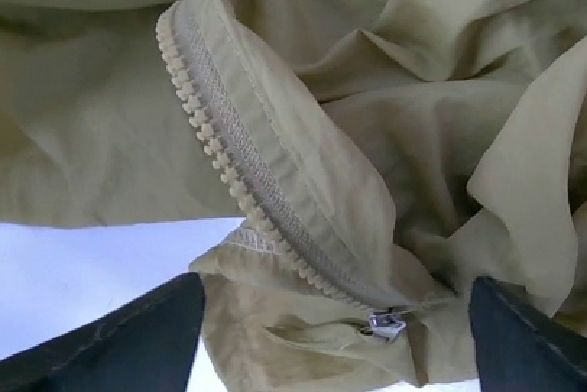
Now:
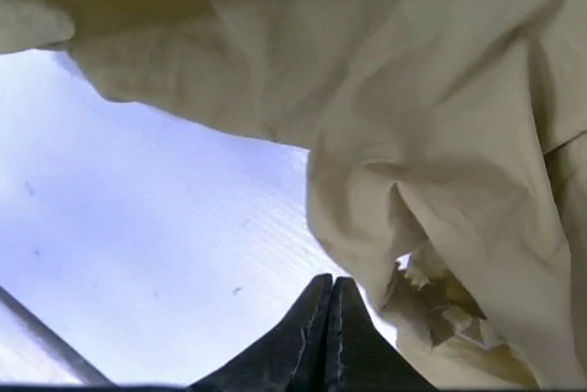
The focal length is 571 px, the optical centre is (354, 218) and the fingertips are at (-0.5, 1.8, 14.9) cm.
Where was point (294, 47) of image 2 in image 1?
[84, 144]
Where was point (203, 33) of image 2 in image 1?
[34, 154]
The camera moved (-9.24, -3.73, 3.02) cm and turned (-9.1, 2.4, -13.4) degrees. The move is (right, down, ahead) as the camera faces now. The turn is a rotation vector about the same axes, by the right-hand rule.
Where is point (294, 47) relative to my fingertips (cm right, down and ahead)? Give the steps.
In image 1: (84, 144)
Lens distortion: small
Corrected for the turn = (84, 144) rotated by (9.1, -2.4, 13.4) degrees = (79, -21)
Parallax in x = 79 - 294 = -215 px
Pixels from centre = 79 - 354 = -275 px
Depth = (focal length * move right - pixels from centre * move ahead) / parallax = (571 * (-9.24) - (-275) * 3.02) / (-215) = (-5276.04 - (-830.5)) / (-215) = -4445.54 / (-215) = 20.7 cm
Right of the camera = (x - centre x) * depth / focal length = (294 - 354) * 20.7 / 571 = -2.2 cm
Down from the camera = (y - centre y) * depth / focal length = (47 - 218) * 20.7 / 571 = -6.2 cm
Offset = (right, down, depth) - fingertips = (-2.2, -6.2, 20.7) - (-0.5, 1.8, 14.9) = (-1.7, -8.0, 5.8) cm
Would closing now pinch that exact spot? no
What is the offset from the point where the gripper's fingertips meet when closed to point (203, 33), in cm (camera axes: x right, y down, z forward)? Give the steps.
In image 1: (34, 154)
Lens distortion: small
Corrected for the turn = (34, 154) rotated by (9.1, -2.4, 13.4) degrees = (24, -24)
Parallax in x = 24 - 203 = -179 px
Pixels from centre = 24 - 354 = -330 px
Depth = (focal length * move right - pixels from centre * move ahead) / parallax = (571 * (-9.24) - (-330) * 3.02) / (-179) = (-5276.04 - (-996.6)) / (-179) = -4279.44 / (-179) = 23.9 cm
Right of the camera = (x - centre x) * depth / focal length = (203 - 354) * 23.9 / 571 = -6.3 cm
Down from the camera = (y - centre y) * depth / focal length = (33 - 218) * 23.9 / 571 = -7.7 cm
Offset = (right, down, depth) - fingertips = (-6.3, -7.7, 23.9) - (-0.5, 1.8, 14.9) = (-5.8, -9.5, 9.0) cm
Would closing now pinch that exact spot? no
